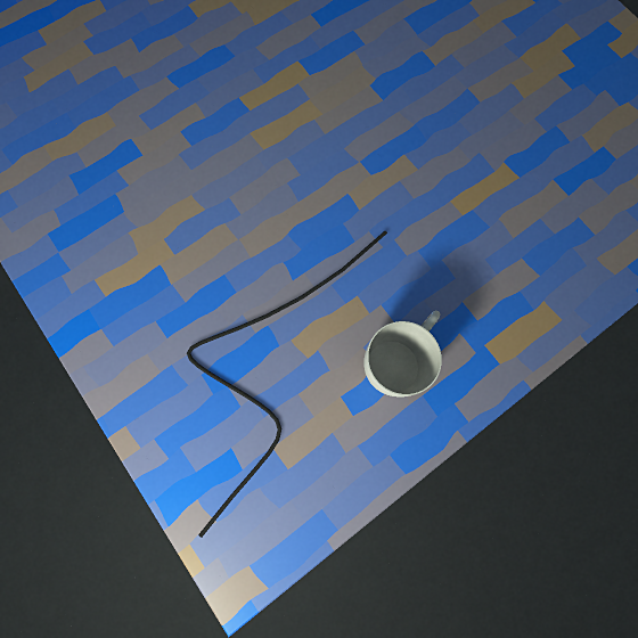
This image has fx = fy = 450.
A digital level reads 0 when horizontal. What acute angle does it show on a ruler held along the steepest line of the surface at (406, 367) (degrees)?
0 degrees.

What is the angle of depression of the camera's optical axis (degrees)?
76 degrees.

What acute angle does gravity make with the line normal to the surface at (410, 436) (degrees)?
0 degrees.

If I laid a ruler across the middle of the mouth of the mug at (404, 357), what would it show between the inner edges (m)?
0.084m.

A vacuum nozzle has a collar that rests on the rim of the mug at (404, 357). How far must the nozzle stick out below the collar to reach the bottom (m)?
0.078m.

